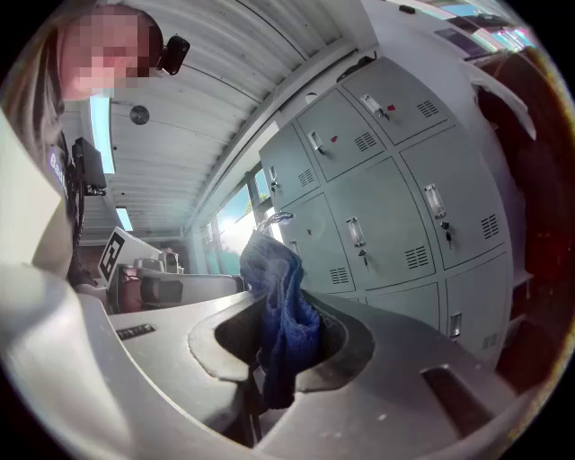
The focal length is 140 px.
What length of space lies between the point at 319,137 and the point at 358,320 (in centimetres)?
67.1

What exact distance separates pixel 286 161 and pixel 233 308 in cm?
71.4

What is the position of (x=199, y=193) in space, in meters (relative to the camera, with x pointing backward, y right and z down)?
(-2.757, -2.045, -0.816)

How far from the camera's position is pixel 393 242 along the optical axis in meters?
0.380

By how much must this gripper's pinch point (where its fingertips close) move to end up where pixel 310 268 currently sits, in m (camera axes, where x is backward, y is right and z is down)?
(-0.488, 0.109, 0.125)

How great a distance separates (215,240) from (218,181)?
159.8cm

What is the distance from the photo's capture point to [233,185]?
2408 mm

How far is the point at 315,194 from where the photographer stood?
563mm

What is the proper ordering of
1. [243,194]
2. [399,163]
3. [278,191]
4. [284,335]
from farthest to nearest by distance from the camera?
1. [243,194]
2. [278,191]
3. [399,163]
4. [284,335]

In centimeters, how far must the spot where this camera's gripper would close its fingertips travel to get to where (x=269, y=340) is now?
3.8

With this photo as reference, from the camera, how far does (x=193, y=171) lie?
2032 mm

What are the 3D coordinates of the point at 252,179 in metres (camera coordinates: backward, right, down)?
(-2.085, -0.577, -0.805)

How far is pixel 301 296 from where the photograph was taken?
8.9 cm

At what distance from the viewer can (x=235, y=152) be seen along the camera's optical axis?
173.5cm

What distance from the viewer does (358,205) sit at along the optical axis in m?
0.452

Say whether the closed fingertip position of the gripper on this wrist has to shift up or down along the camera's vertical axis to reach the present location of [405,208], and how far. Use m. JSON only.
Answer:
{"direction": "up", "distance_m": 0.117}

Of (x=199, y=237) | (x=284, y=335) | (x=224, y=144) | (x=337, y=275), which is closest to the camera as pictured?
(x=284, y=335)

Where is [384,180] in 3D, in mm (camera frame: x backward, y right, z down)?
(-387, 329, -165)

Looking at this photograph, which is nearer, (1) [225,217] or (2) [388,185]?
(2) [388,185]

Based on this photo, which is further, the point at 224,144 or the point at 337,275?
the point at 224,144

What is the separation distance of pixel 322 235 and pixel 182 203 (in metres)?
3.652

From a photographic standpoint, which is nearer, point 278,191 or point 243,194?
point 278,191

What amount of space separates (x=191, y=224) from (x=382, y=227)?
4.509 meters

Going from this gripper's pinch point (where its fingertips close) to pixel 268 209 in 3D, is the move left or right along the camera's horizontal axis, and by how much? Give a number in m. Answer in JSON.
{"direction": "left", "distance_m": 0.263}

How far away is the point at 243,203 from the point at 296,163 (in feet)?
6.494

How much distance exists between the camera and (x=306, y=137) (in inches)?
22.65

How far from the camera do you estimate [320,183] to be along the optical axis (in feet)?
1.801
